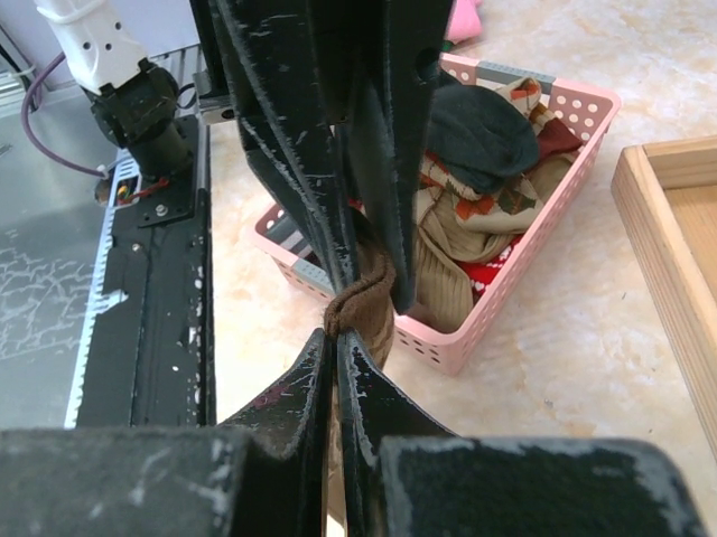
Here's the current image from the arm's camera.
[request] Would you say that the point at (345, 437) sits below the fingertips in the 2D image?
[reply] Yes.
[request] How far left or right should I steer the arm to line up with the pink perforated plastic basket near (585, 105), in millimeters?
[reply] Probably 221 millimeters to the right.
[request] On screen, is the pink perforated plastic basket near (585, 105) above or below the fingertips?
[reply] The pink perforated plastic basket near (585, 105) appears above the fingertips in the picture.
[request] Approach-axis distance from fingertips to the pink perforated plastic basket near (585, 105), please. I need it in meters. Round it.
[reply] About 0.32 meters along the axis.
